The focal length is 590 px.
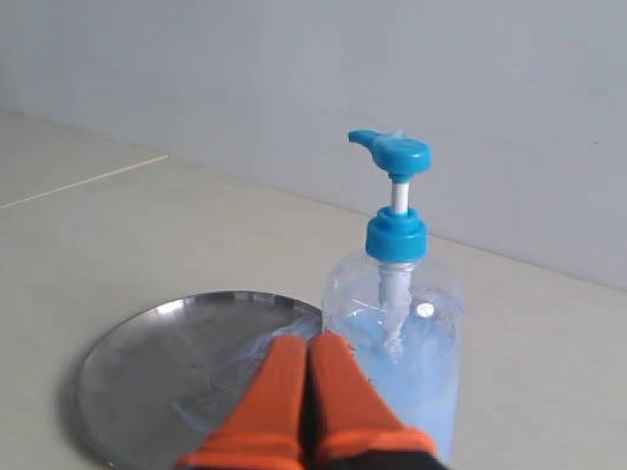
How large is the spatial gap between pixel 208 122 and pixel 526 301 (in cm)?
59.4

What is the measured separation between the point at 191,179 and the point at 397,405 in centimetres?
73.1

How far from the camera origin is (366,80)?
784mm

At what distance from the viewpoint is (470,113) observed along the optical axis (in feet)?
2.364

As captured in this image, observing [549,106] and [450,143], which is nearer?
[549,106]

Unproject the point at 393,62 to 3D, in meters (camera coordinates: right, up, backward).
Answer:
(0.102, 0.219, -0.751)

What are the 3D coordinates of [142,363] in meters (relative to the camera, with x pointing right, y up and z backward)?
(-0.164, -0.123, -0.567)

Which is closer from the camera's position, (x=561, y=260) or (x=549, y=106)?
(x=549, y=106)

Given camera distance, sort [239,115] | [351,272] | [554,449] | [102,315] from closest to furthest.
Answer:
1. [351,272]
2. [554,449]
3. [102,315]
4. [239,115]

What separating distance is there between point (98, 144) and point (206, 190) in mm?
351

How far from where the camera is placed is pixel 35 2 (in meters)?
1.137

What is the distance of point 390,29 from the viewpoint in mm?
735

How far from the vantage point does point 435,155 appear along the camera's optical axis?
77.2 centimetres

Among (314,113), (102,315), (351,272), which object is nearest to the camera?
(351,272)

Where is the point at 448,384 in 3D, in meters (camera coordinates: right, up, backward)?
(0.082, -0.090, -0.365)

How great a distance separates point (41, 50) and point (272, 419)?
1.309 m

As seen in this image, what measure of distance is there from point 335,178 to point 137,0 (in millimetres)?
452

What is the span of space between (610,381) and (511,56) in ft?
1.160

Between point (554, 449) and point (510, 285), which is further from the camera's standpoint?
point (510, 285)

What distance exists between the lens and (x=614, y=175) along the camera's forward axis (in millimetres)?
650

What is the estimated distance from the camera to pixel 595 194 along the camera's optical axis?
67.1 cm

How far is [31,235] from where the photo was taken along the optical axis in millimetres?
815

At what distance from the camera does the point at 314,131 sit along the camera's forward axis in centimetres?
87.1
